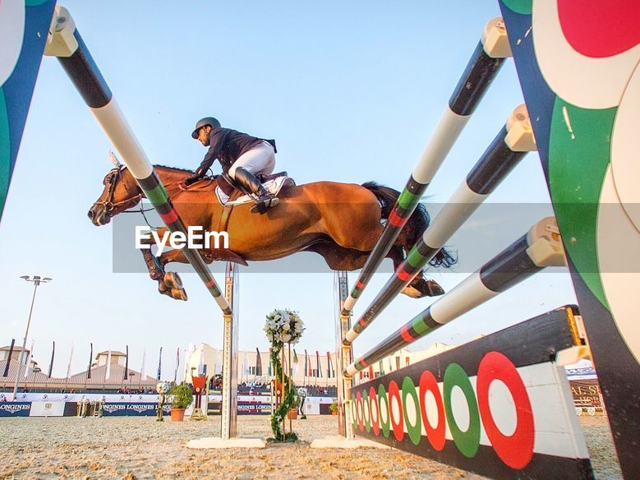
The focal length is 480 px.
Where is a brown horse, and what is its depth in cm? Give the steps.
Pixel: (280, 228)
Opposite edges: (90, 210), (453, 260)
Apparent size = sqrt((453 - 90)**2 + (260 - 210)**2) = 366 px
True size ~ 261.4 cm
Depth = focal length * true size / apparent size = 480 * 261.4 / 366 = 342.8 cm
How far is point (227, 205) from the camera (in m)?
3.476
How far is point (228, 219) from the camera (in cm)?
345.2
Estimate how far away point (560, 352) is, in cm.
180.5
